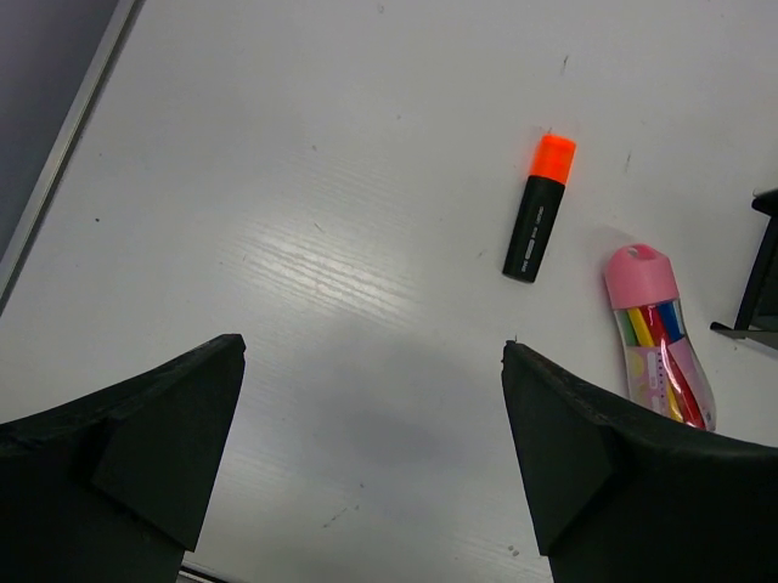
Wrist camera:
Q1. If the end effector travels 30 cm straight along where it's pointed, does it stop short of the orange highlighter at (552, 164)?
A1. nope

Q2. How far to the left or right of where the gripper is pointing is the orange highlighter at (552, 164), in centimeters? Reply in plain English.
A2. 11.9 cm to the right or so.

